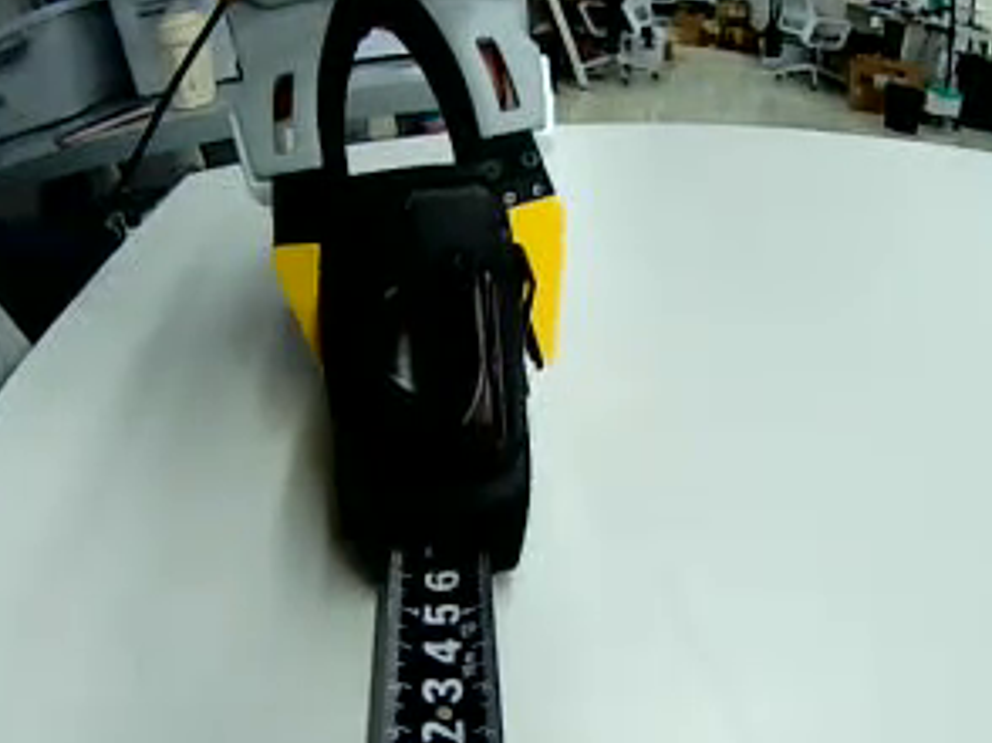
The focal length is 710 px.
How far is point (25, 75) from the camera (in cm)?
104.3
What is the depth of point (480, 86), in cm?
19.1
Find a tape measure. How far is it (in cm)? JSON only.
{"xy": [433, 677], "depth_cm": 13.9}
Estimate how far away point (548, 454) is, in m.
0.210
